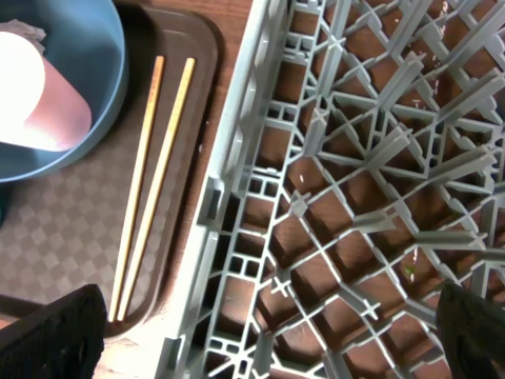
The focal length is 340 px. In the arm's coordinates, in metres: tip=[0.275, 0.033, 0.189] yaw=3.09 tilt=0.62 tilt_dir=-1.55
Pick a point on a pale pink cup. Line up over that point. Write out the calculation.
Pale pink cup: at (8, 101)
Spot straight below the gripper: (274, 279)
Error right in the image: about -0.179 m
Error up in the image: about 0.114 m
Image right, in the arm's axes = (cos(yaw), sin(yaw)) = (cos(3.09), sin(3.09)) = (-0.999, 0.052)
Image up, in the arm's axes = (-sin(yaw), cos(yaw)) = (-0.052, -0.999)
Move = error right * image right + error up * image up = -0.179 * (-0.999, 0.052) + 0.114 * (-0.052, -0.999) = (0.173, -0.123) m
New position = tip + move = (0.275, 0.033) + (0.173, -0.123) = (0.448, -0.090) m
Length of the move = sqrt(0.173^2 + (-0.123)^2) = 0.212 m
Lined up before the move (within 0.02 m)? 0.212 >= 0.02, so no
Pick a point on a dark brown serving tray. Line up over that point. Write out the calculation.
Dark brown serving tray: at (48, 254)
Spot straight below the gripper: (274, 279)
Error right in the image: about -0.201 m
Error up in the image: about 0.013 m
Image right, in the arm's axes = (cos(yaw), sin(yaw)) = (cos(3.09), sin(3.09)) = (-0.999, 0.052)
Image up, in the arm's axes = (-sin(yaw), cos(yaw)) = (-0.052, -0.999)
Move = error right * image right + error up * image up = -0.201 * (-0.999, 0.052) + 0.013 * (-0.052, -0.999) = (0.200, -0.023) m
New position = tip + move = (0.275, 0.033) + (0.200, -0.023) = (0.475, 0.010) m
Length of the move = sqrt(0.200^2 + (-0.023)^2) = 0.201 m
Lined up before the move (within 0.02 m)? 0.201 >= 0.02, so no
